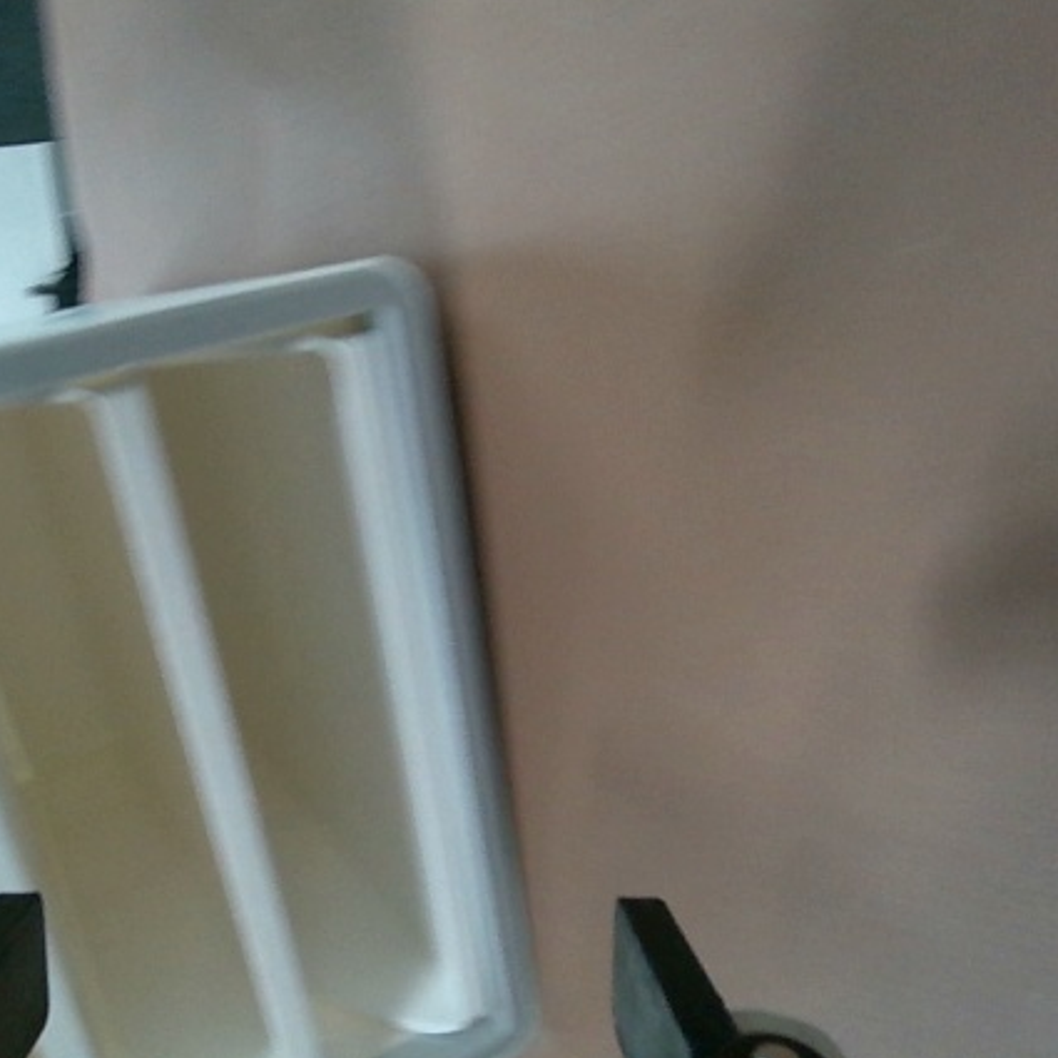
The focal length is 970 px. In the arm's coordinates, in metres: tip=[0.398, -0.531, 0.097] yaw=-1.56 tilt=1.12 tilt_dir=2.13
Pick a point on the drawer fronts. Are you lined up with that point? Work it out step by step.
Drawer fronts: pixel (212, 725)
Spot straight below the gripper: (769, 735)
Error right in the image ≈ -0.107 m
Error up in the image ≈ -0.038 m
Image right, in the arm's axes = (cos(yaw), sin(yaw)) = (cos(-1.56), sin(-1.56)) = (0.011, -1.000)
Image up, in the arm's axes = (-sin(yaw), cos(yaw)) = (1.000, 0.011)
Move = error right * image right + error up * image up = -0.107 * (0.011, -1.000) + (-0.038) * (1.000, 0.011) = (-0.039, 0.107) m
Goal = tip + move = (0.398, -0.531) + (-0.039, 0.107) = (0.359, -0.424) m
Length of the move = sqrt((-0.039)^2 + 0.107^2) = 0.114 m
Lined up (within 0.02 m)? 0.114 >= 0.02, so no
